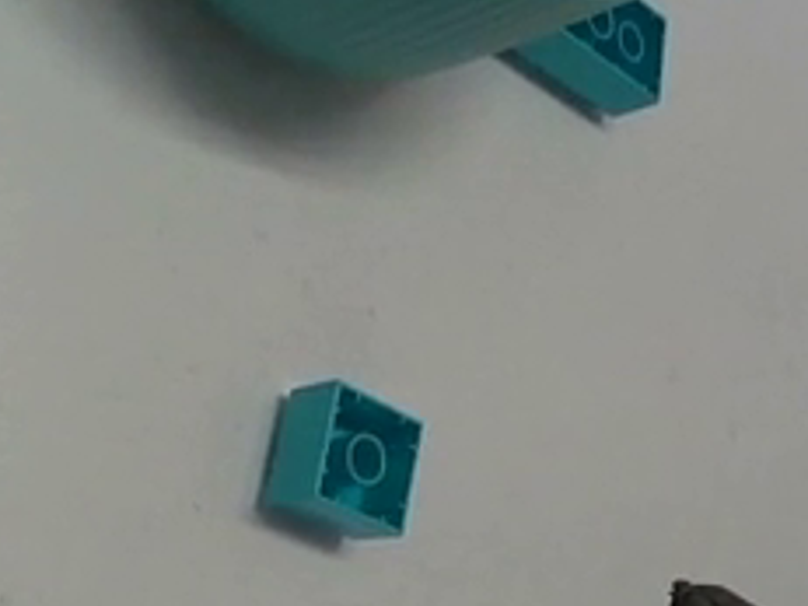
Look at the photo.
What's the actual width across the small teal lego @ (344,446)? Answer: 3.8 cm
